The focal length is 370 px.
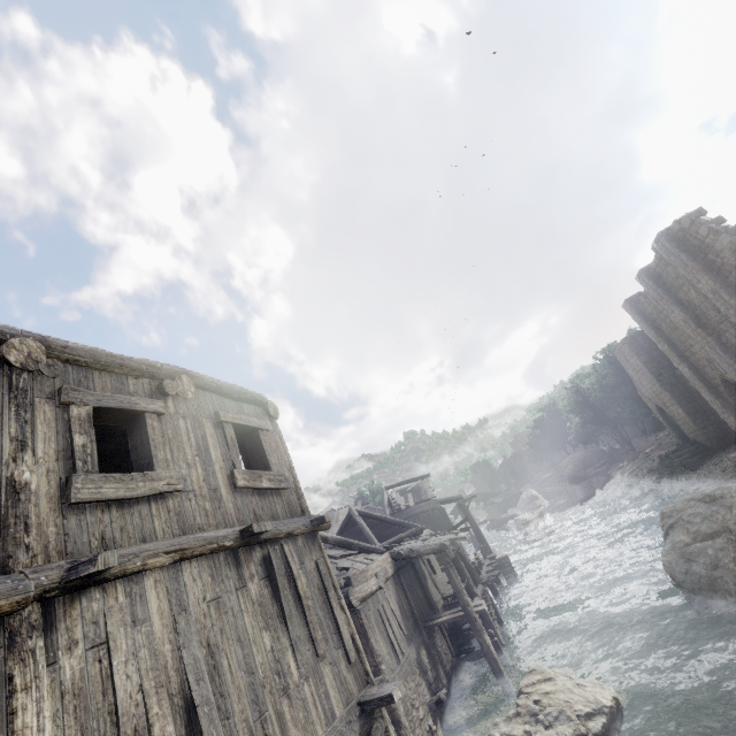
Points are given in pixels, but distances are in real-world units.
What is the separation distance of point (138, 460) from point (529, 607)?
22.8 metres

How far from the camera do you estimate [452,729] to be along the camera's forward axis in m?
12.2

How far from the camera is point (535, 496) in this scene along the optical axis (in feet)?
170

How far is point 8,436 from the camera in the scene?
370cm

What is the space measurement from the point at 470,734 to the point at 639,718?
499 cm

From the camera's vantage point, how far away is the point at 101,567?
338 cm

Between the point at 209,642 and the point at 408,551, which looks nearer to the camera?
the point at 209,642

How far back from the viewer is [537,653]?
15.1 metres

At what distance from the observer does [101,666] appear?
3262mm

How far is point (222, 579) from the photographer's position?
4.76 metres

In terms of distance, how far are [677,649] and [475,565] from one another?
31.6 feet

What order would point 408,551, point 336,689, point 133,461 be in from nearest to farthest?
point 133,461 < point 336,689 < point 408,551

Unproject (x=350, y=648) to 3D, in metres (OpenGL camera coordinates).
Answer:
(-0.29, -4.61, -6.06)

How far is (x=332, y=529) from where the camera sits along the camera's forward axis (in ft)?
117

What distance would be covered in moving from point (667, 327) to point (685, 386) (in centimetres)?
777

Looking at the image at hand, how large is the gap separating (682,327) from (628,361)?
11.2 meters

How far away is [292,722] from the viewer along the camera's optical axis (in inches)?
177

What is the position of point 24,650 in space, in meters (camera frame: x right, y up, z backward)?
(-2.71, -2.23, -2.90)

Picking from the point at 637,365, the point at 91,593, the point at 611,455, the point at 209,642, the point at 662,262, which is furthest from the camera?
the point at 611,455

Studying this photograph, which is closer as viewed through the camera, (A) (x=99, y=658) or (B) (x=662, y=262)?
(A) (x=99, y=658)

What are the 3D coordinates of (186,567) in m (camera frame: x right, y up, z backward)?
(-2.18, -2.40, -4.43)

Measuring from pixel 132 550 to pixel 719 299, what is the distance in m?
26.0

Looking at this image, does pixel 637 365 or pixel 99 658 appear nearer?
pixel 99 658
